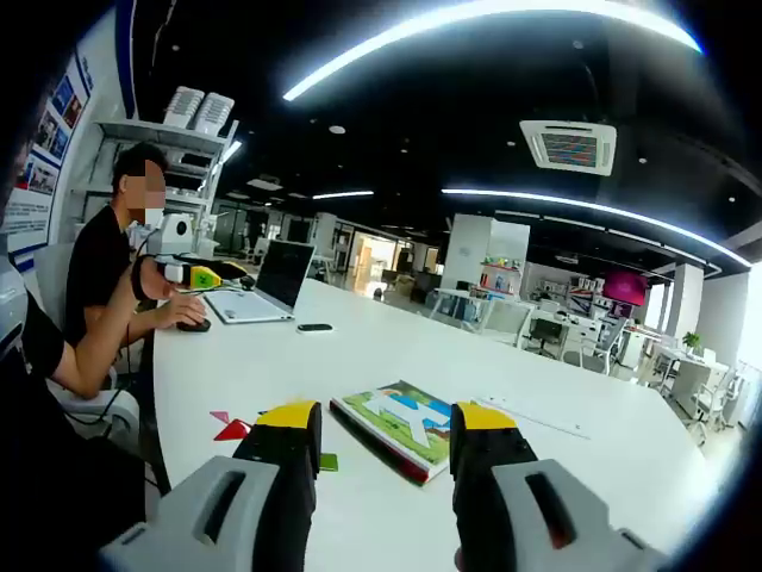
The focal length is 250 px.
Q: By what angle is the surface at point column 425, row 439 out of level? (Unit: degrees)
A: approx. 3°
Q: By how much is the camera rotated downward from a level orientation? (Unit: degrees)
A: approx. 7°
